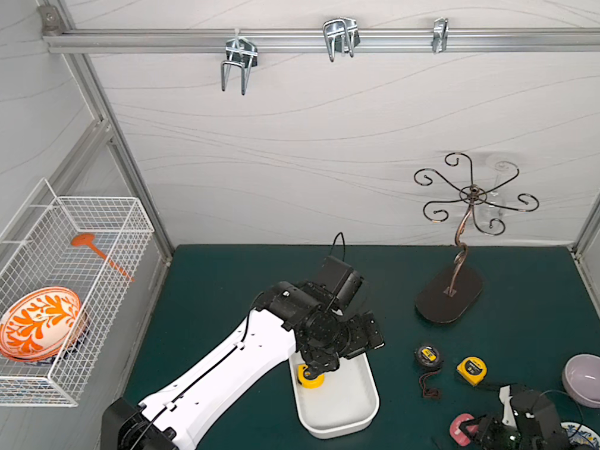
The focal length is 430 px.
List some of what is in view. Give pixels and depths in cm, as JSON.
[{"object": "small metal hook", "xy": [440, 37], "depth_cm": 79.5}, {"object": "black metal jewelry stand", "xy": [449, 297], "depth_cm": 111.0}, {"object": "orange patterned plate", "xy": [41, 320], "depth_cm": 65.0}, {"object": "metal loop hook", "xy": [341, 34], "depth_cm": 78.3}, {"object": "aluminium top rail", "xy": [229, 43], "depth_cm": 79.7}, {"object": "metal double hook", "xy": [241, 50], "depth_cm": 79.6}]
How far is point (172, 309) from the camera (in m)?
1.104
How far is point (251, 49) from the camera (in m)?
0.808
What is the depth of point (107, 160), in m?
0.987
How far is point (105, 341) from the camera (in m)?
0.661
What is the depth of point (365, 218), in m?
1.190
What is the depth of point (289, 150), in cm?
104.8
